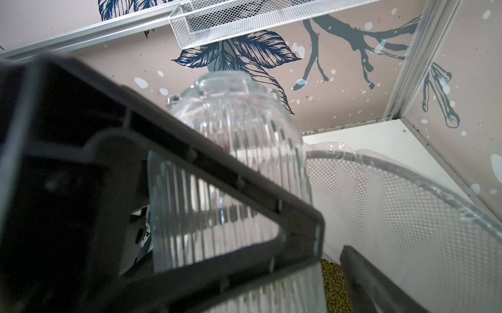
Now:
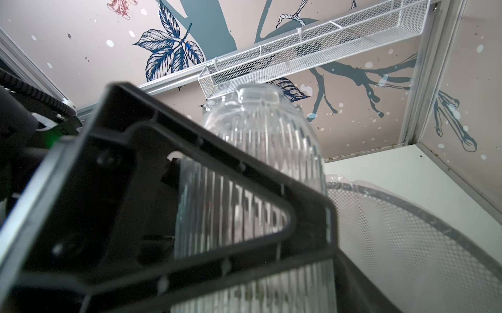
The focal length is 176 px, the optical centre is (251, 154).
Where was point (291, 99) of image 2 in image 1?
[281, 61]
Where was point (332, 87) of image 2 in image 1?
[327, 49]
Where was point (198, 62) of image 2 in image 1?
[169, 0]
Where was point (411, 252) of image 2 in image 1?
[410, 228]
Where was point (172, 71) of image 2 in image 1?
[135, 9]
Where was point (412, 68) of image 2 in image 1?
[411, 34]
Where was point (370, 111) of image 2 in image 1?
[361, 81]
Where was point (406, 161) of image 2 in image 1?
[390, 135]
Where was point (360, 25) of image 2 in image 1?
out of view
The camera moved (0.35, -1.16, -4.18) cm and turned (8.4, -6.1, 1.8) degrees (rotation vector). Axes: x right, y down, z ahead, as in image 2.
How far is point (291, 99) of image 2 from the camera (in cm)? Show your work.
In image 1: (281, 61)
Lens distortion: small, but non-square pixels can throw off triangulation
Estimated depth: about 53.3 cm
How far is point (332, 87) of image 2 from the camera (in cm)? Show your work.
In image 1: (327, 49)
Lens distortion: small, but non-square pixels can throw off triangulation
Estimated depth: about 50.8 cm
